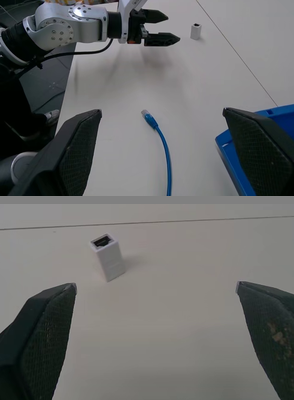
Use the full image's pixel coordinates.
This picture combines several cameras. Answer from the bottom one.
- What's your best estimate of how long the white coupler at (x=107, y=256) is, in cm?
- approx. 3.8 centimeters
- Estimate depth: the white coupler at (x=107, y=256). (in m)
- approx. 0.193 meters
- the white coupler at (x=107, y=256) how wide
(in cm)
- approx. 2.0 centimeters
